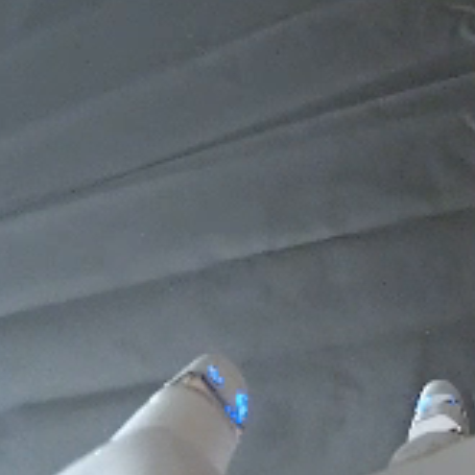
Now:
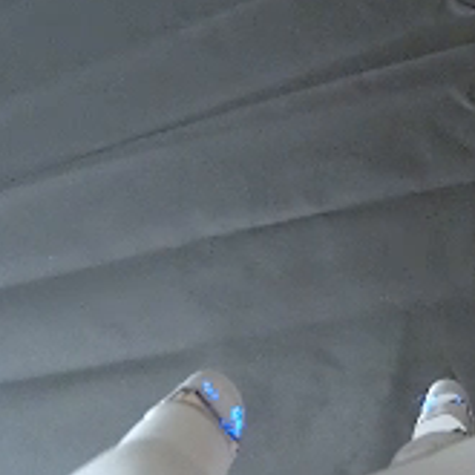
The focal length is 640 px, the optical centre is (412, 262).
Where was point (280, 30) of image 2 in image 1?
[296, 57]
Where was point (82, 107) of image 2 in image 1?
[101, 133]
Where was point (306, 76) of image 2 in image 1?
[322, 102]
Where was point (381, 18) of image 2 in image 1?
[395, 46]
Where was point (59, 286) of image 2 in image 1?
[79, 309]
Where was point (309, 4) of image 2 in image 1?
[324, 32]
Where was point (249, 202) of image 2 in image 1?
[266, 226]
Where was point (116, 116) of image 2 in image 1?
[135, 142]
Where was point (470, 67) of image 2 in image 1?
out of view
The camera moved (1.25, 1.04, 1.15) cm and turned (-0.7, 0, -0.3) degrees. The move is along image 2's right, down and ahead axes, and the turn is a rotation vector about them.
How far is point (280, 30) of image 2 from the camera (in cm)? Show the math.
Match in image 1: (296, 57)
Lens distortion: small, but non-square pixels can throw off triangulation
Estimated depth ≈ 56.4 cm
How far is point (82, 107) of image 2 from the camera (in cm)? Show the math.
Match in image 1: (101, 133)
Lens distortion: small, but non-square pixels can throw off triangulation
Estimated depth ≈ 59.3 cm
